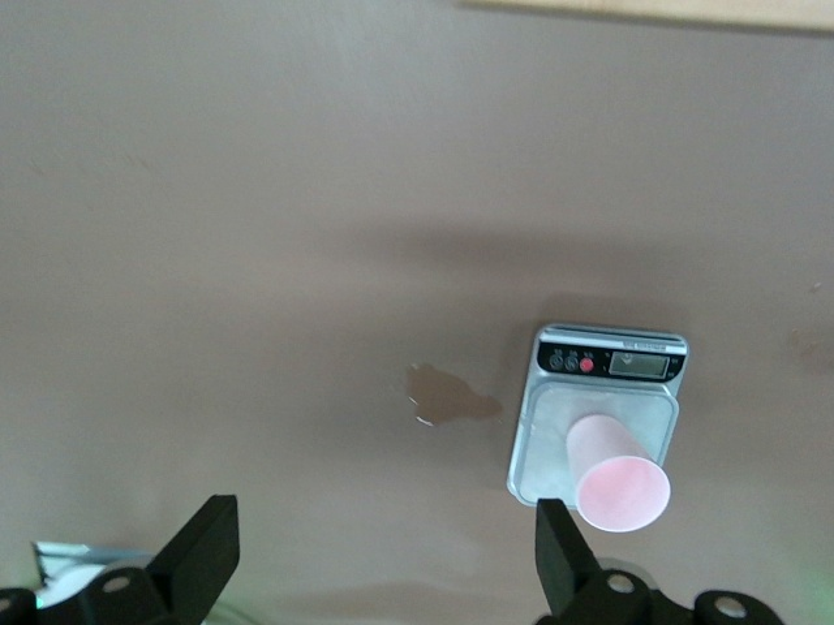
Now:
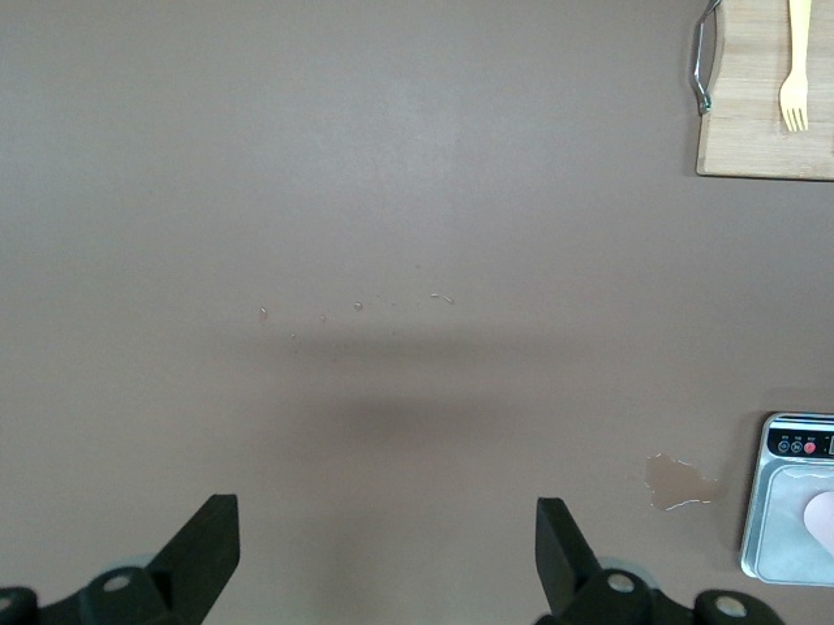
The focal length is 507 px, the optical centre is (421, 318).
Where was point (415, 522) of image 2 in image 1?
[154, 418]
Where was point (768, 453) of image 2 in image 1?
[537, 369]
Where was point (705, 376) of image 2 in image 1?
[473, 276]
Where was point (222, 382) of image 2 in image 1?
out of view
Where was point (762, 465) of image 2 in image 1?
[531, 382]
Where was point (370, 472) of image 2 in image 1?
[96, 361]
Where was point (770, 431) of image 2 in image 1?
[541, 344]
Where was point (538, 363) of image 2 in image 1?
[271, 248]
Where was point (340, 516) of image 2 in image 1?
[73, 407]
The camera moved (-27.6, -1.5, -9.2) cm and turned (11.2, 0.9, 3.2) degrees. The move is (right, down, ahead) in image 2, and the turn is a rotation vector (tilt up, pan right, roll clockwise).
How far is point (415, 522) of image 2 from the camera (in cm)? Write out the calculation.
Match in image 1: (154, 418)
Lens distortion: small
Corrected for the turn = (154, 418) rotated by (-11.2, -0.9, -3.2) degrees = (135, 544)
Disparity in x = 135 − 415 = -280 px
Pixels from centre = 135 − 421 = -286 px
Depth = (focal length × move right − pixels from centre × move ahead) / disparity = (507 × (-27.6) − (-286) × (-9.2)) / (-280) = (-13993.2 − 2631.2) / (-280) = -16624.4 / (-280) = 59.4 cm
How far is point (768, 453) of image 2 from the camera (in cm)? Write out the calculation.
Match in image 1: (537, 369)
Lens distortion: small
Corrected for the turn = (537, 369) rotated by (-11.2, -0.9, -3.2) degrees = (539, 465)
Disparity in x = 539 − 768 = -229 px
Pixels from centre = 539 − 421 = 118 px
Depth = (focal length × move right − pixels from centre × move ahead) / disparity = (507 × (-27.6) − 118 × (-9.2)) / (-229) = (-13993.2 − (-1085.6)) / (-229) = -12907.6 / (-229) = 56.4 cm
